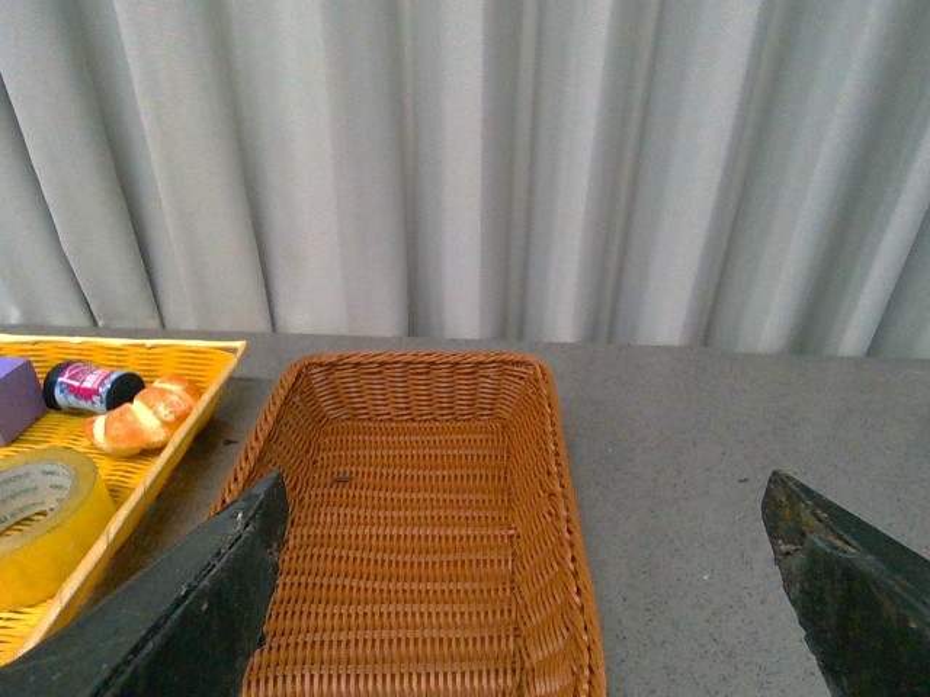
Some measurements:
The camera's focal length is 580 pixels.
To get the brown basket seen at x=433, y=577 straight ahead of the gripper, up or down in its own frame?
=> Shift down.
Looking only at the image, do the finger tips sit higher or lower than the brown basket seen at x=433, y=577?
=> The finger tips are higher in the image.
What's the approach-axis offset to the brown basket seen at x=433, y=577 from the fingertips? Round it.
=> Still 20 cm.
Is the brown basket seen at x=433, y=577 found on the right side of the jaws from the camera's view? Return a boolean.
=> False
